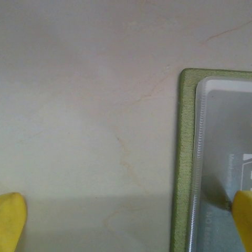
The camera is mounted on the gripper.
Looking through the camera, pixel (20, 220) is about 9.0 centimeters away.
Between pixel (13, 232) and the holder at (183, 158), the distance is 8.1 centimeters.
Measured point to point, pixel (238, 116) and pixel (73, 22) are 8.9 centimeters apart.
